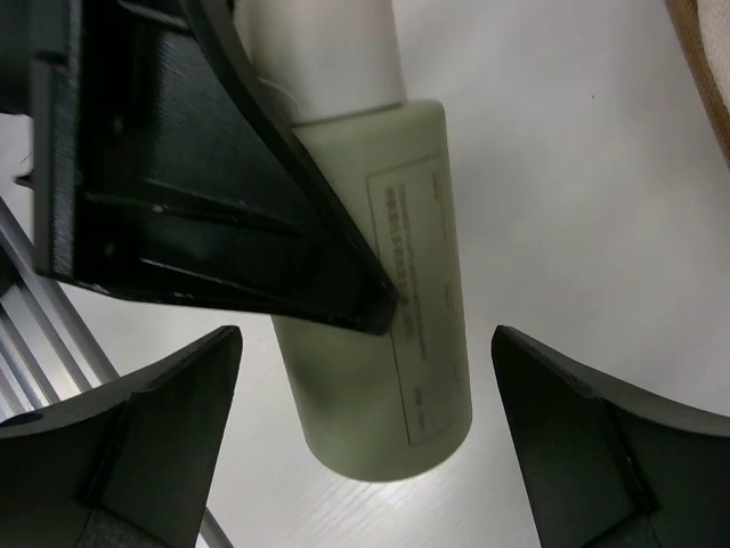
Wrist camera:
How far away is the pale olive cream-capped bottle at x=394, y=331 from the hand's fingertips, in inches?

That's about 1 in.

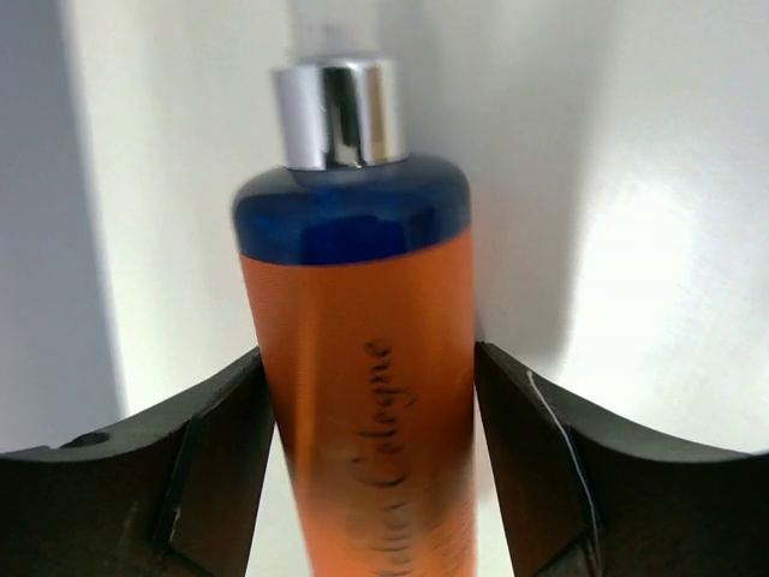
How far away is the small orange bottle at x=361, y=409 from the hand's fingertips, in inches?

That's about 2 in.

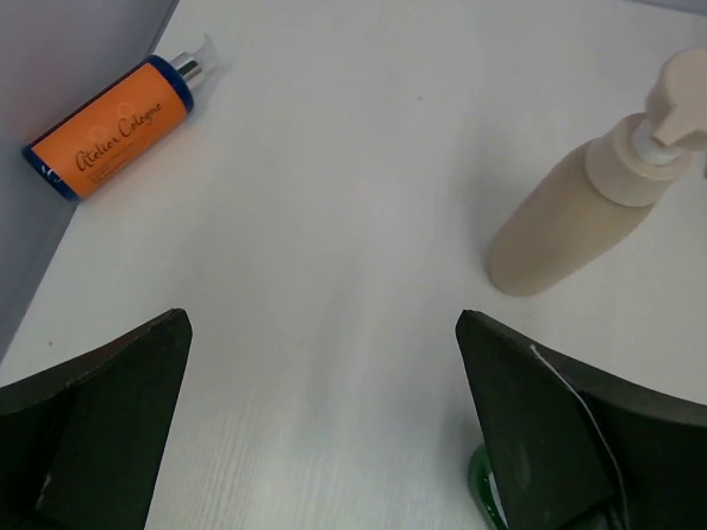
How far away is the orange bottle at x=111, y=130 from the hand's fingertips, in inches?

That's about 12 in.

